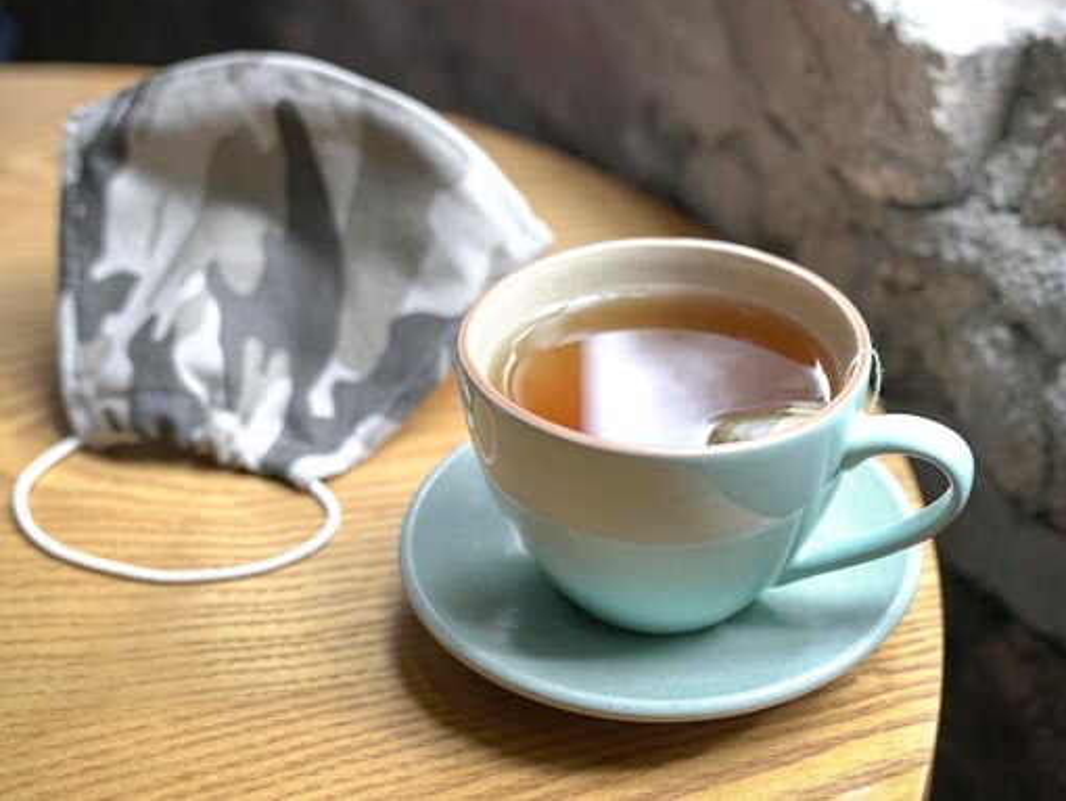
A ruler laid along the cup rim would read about 9.8 cm.
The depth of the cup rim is 48.1 cm.
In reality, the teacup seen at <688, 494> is 12.2 cm wide.
